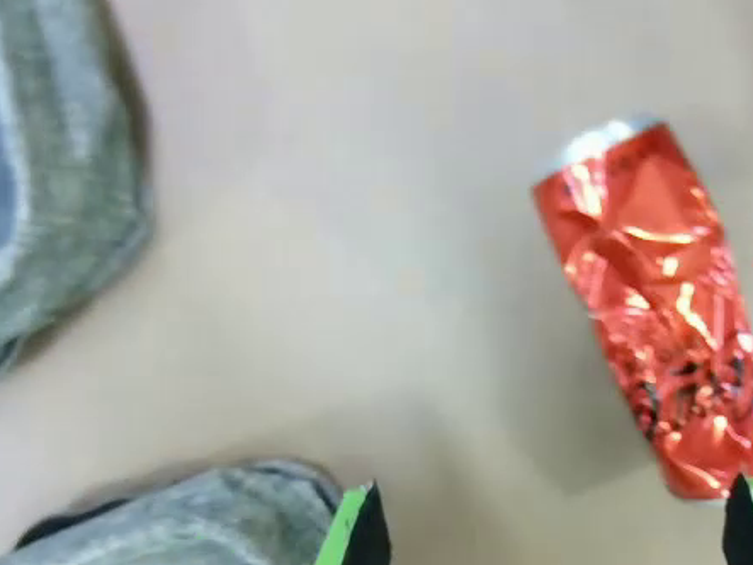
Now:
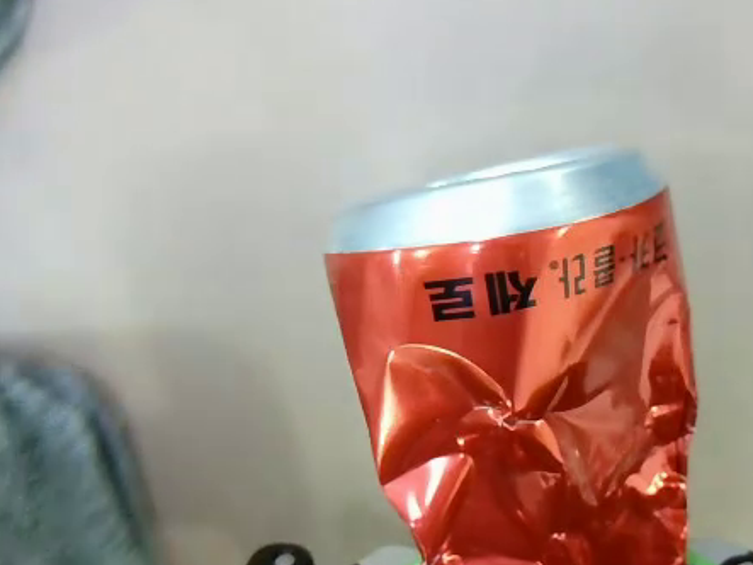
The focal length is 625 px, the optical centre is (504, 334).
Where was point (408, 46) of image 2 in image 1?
[469, 159]
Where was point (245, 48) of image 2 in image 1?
[356, 191]
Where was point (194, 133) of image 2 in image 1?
[338, 258]
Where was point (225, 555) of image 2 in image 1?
[441, 556]
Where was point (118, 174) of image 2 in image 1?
[285, 303]
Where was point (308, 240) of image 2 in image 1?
[446, 306]
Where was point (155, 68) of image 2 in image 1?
[290, 222]
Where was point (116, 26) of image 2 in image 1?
[244, 199]
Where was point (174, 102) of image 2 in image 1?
[315, 242]
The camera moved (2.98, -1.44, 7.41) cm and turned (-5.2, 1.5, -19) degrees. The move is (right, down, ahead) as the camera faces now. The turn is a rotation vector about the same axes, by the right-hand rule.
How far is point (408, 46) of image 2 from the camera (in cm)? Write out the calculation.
Same point in image 1: (469, 159)
Lens distortion: too large to triangulate
Depth ≈ 14.1 cm
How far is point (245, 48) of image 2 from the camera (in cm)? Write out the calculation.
Same point in image 1: (356, 191)
Lens distortion: too large to triangulate
Depth ≈ 14.0 cm
